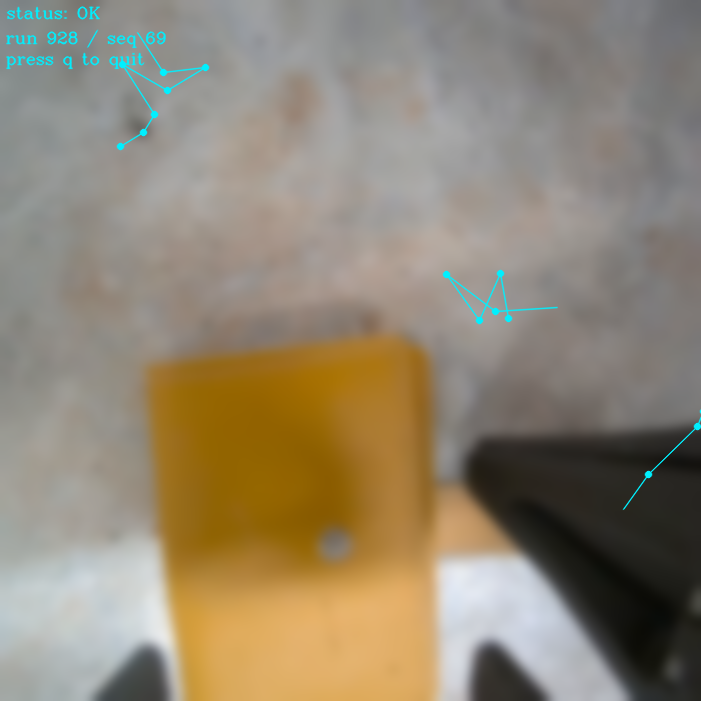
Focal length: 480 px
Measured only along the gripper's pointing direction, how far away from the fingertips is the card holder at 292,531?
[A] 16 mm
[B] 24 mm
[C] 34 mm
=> C
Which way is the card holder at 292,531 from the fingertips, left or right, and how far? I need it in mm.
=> left: 8 mm
